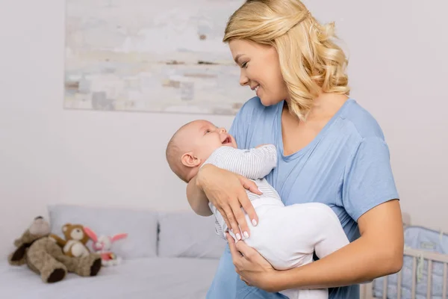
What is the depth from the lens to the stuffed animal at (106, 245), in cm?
329.3
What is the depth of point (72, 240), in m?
3.264
